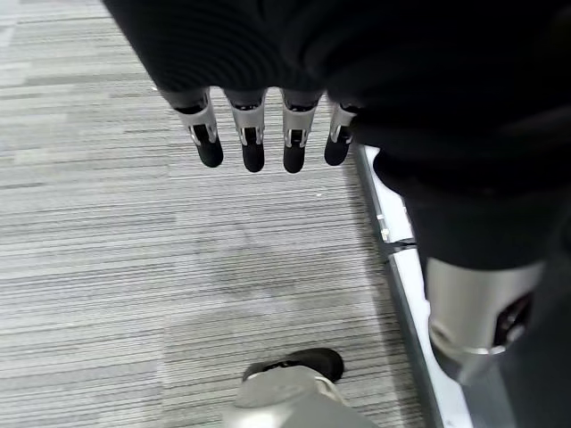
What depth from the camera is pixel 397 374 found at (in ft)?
1.773

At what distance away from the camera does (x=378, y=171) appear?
0.060m

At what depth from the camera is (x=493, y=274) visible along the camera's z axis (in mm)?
114

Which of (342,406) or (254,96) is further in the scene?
(342,406)

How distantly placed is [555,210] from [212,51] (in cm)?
9.8

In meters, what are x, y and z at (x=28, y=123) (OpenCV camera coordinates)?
(-0.653, -0.264, 0.689)

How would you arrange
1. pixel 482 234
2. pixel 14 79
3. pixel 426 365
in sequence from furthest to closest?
pixel 14 79
pixel 426 365
pixel 482 234

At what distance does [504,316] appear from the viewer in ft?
0.495

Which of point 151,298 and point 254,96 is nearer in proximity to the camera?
point 254,96

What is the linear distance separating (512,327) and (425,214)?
0.518 feet

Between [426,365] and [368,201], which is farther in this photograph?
[368,201]

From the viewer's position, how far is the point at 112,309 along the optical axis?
0.542 metres

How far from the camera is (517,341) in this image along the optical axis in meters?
0.431

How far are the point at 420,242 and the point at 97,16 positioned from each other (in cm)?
121.7

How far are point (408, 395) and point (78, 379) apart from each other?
0.602 m

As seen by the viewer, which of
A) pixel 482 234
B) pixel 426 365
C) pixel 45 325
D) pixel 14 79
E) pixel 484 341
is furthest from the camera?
pixel 14 79

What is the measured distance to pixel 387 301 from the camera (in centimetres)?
59.1

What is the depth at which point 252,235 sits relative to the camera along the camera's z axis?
0.624m

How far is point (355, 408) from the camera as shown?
1.684ft

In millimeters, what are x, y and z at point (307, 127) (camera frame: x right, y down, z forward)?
(9, -56, 152)

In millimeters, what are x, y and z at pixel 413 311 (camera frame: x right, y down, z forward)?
(195, 131, 446)

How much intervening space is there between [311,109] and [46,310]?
654 millimetres

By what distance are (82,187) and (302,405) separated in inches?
27.22
